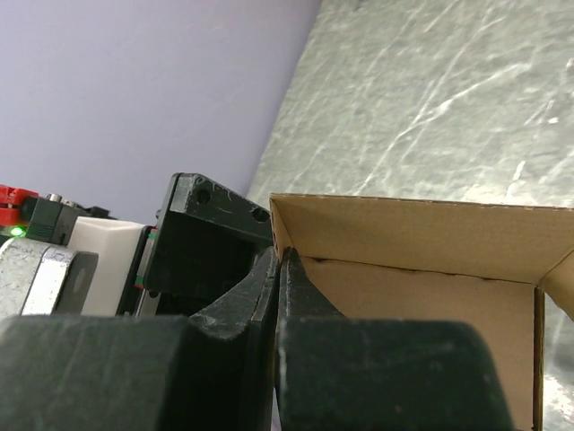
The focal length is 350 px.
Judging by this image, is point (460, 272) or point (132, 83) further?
point (132, 83)

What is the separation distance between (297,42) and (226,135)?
254mm

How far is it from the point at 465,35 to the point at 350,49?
0.219 meters

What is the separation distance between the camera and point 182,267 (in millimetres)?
183

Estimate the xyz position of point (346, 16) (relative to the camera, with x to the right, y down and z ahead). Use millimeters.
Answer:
(96, -355, 632)

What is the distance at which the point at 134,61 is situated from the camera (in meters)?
0.610

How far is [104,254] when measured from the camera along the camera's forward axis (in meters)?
0.166

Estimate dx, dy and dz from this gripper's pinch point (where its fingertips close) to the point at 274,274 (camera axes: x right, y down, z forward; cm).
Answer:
(-0.1, 0.1, -3.8)

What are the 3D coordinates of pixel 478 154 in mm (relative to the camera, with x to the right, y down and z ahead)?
(195, -62, 370)

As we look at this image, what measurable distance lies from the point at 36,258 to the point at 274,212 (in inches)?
3.36

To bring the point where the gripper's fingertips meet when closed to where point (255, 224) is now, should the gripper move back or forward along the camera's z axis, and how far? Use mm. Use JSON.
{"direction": "forward", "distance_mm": 41}

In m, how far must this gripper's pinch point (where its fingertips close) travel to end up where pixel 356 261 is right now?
0.043

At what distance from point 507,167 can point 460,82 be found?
128 millimetres

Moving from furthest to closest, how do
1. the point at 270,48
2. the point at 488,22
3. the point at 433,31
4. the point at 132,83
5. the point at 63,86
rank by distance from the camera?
the point at 270,48, the point at 132,83, the point at 63,86, the point at 433,31, the point at 488,22

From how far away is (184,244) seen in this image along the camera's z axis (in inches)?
7.19

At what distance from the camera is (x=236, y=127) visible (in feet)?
2.428

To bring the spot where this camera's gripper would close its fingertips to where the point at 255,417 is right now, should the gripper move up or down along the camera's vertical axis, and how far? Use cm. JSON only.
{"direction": "down", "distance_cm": 2.3}

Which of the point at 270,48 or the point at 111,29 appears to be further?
the point at 270,48

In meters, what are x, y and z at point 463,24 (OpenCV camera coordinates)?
(0.208, -0.231, 0.428)

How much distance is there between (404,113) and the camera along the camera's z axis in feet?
1.532

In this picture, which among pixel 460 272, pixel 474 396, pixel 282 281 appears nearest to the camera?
pixel 474 396

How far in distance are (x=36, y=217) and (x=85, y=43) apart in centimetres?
57.3

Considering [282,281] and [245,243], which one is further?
[245,243]

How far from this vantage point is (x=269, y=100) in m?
0.761

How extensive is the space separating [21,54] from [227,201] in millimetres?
565

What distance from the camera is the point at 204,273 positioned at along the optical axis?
0.634 ft

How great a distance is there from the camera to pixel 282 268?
118 mm
